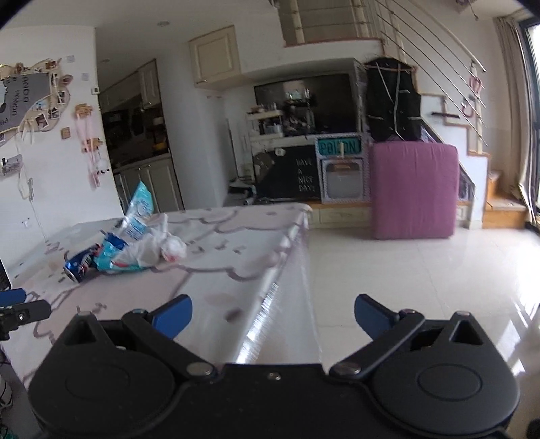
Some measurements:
### How much further from the camera does pixel (317, 138) appear to be than the glossy tiled floor at (422, 270), in meters?
Around 0.47 m deeper.

### The pink upholstered block at (415, 189) and pixel (334, 215): which one is nearer to the camera?
Should be the pink upholstered block at (415, 189).

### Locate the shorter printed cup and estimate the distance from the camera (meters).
I don't see any shorter printed cup in this image.

